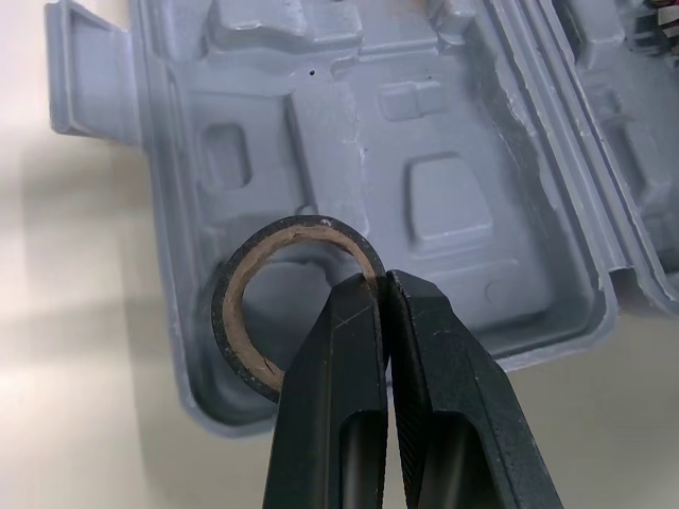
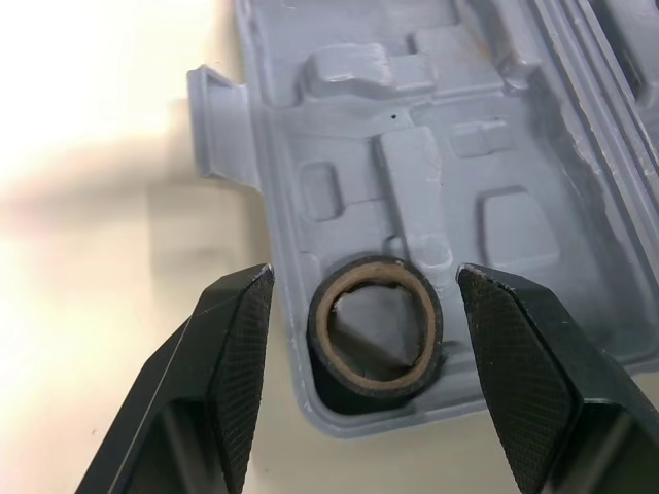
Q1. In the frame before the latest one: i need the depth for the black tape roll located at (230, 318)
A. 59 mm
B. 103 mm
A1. B. 103 mm

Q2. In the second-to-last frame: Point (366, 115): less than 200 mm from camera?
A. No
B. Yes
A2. B. Yes

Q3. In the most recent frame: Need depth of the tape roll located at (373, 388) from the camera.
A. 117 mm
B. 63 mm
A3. A. 117 mm

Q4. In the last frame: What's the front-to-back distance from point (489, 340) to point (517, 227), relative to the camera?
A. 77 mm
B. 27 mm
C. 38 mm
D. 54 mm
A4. D. 54 mm

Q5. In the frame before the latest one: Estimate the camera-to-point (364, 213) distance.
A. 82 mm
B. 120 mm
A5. B. 120 mm

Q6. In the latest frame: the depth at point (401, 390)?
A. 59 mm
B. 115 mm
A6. B. 115 mm

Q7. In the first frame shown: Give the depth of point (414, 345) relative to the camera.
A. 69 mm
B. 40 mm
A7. A. 69 mm

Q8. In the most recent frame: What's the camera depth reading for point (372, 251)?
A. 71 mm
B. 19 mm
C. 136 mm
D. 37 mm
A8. C. 136 mm

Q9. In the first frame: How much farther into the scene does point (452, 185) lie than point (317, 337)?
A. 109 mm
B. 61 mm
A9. B. 61 mm

